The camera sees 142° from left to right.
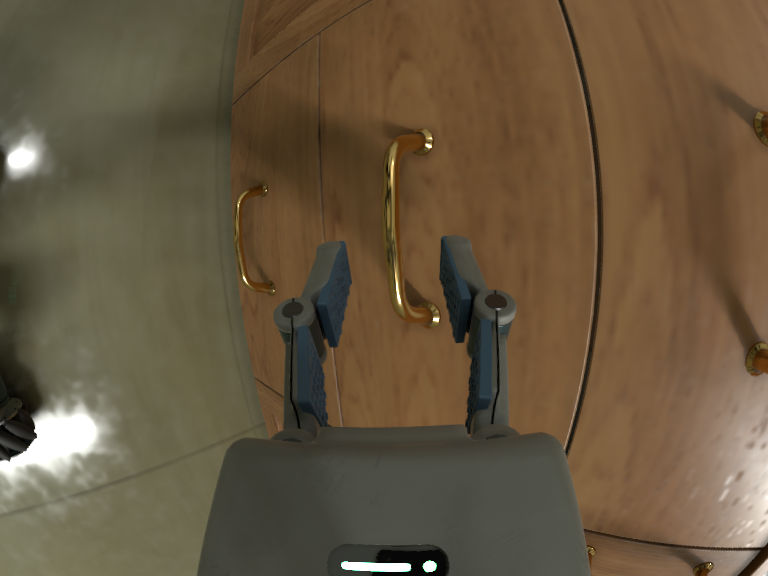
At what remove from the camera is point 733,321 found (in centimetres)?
9.1

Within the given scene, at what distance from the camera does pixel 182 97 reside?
0.389 meters

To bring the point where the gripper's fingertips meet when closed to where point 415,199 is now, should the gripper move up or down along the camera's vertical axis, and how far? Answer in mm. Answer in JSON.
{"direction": "up", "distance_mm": 60}

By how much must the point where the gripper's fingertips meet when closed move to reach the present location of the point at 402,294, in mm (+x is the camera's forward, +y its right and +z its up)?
(58, 7, -9)

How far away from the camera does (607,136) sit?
127 millimetres

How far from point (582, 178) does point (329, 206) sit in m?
0.215

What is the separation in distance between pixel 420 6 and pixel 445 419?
341 mm

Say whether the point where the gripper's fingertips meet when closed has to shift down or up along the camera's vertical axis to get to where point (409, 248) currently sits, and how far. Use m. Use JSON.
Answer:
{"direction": "up", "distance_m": 0.025}

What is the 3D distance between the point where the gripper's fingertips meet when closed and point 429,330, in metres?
0.108

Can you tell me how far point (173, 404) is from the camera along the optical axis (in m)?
0.435

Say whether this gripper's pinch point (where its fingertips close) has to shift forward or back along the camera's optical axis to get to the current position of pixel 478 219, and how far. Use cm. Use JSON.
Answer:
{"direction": "forward", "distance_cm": 5.5}

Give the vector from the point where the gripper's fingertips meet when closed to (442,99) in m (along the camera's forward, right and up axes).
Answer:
(0.052, 0.036, 0.128)

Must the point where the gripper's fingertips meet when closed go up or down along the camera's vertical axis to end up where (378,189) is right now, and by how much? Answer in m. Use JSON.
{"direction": "up", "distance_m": 0.074}

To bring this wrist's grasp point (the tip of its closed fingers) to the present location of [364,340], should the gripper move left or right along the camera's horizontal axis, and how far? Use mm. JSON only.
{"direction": "left", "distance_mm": 23}

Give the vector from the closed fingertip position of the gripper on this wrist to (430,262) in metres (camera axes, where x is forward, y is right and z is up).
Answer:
(0.086, 0.029, 0.013)

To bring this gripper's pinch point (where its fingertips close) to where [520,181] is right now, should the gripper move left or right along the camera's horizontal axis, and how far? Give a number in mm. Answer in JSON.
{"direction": "right", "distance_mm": 78}

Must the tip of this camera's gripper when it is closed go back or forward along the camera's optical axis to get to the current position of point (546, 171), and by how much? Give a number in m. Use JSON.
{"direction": "forward", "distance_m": 0.020}

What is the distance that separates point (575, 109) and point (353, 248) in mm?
205

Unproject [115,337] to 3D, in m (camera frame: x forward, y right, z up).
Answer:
(0.357, -0.424, -0.078)

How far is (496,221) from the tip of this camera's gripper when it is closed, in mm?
89
